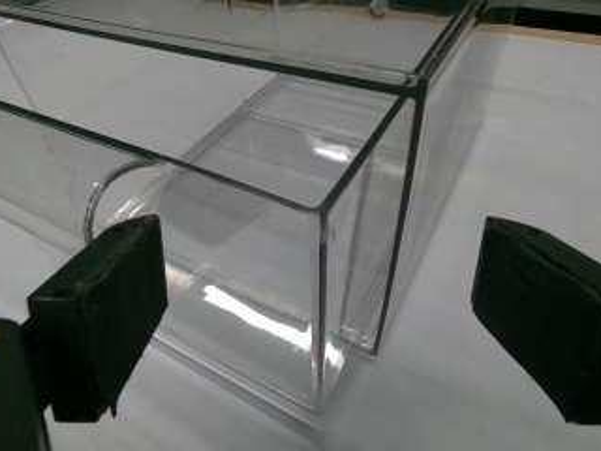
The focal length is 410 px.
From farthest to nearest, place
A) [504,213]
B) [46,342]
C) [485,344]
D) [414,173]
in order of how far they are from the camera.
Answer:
[504,213] → [485,344] → [414,173] → [46,342]

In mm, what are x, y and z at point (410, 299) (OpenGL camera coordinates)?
(47, -32, -176)

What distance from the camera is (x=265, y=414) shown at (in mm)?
145

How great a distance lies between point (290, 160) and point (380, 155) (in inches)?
6.42

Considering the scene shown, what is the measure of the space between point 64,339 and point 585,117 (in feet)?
1.020

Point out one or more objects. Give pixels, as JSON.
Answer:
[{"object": "clear rectangular acrylic box", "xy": [265, 188]}]

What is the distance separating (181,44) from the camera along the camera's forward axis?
0.105m

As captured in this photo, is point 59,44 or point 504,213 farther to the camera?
point 504,213

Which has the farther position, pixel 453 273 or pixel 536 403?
pixel 453 273

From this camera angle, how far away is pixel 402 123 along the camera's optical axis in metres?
0.084

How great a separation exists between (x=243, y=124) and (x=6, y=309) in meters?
0.169

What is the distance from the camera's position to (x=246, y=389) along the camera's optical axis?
15.1 centimetres

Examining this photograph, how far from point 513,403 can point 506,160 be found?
14.3 cm

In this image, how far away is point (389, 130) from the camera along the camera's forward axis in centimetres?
8.5

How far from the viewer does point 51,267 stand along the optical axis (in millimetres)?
194

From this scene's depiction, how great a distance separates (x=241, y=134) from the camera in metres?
0.264

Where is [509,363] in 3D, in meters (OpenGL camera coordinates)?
(0.079, -0.052, -0.155)

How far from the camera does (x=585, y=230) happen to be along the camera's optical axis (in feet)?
0.656
